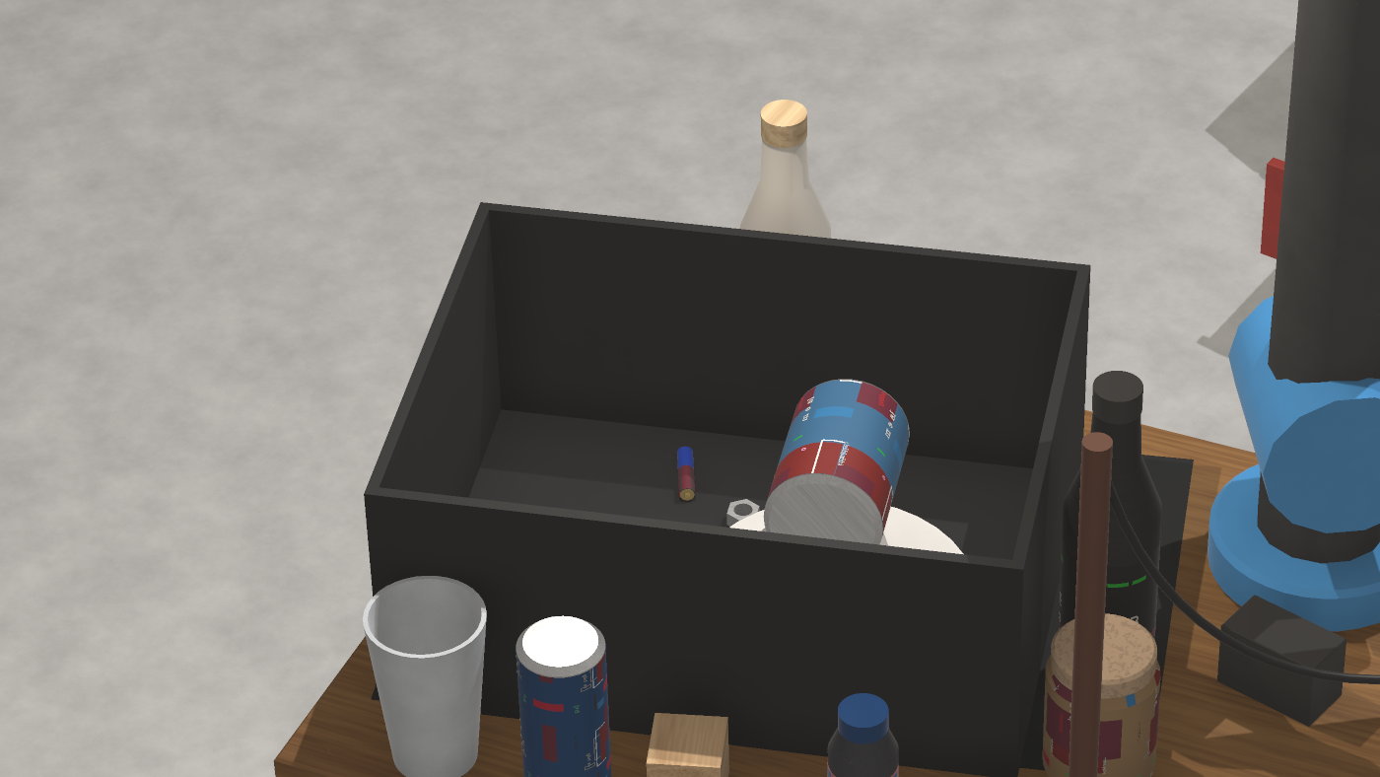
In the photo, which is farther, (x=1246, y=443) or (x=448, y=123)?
(x=448, y=123)

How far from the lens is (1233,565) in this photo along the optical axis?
2.875 metres

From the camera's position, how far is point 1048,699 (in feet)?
8.960

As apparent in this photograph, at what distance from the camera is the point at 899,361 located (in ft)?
9.723

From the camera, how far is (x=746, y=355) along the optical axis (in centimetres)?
298.6

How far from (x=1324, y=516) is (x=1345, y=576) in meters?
0.058

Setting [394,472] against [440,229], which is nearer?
[394,472]

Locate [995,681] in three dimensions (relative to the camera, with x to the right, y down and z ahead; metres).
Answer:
(0.183, 0.176, 2.724)

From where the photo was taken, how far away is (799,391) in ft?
9.831

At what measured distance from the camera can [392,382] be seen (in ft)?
14.115

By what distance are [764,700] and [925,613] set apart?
0.428 feet

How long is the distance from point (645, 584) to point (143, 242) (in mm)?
1845

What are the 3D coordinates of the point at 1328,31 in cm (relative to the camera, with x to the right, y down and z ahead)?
(36.9, -20.7, 262.9)

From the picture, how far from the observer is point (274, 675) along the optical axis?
398.3cm

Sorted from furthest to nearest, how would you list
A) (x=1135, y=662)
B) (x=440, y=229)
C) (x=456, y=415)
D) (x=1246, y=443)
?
(x=440, y=229) → (x=1246, y=443) → (x=456, y=415) → (x=1135, y=662)

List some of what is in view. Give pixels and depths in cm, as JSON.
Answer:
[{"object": "can", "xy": [839, 463], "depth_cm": 276.5}, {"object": "cup", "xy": [429, 671], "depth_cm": 271.0}]

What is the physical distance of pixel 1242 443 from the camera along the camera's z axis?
4.203 meters

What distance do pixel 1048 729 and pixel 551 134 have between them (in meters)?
1.957
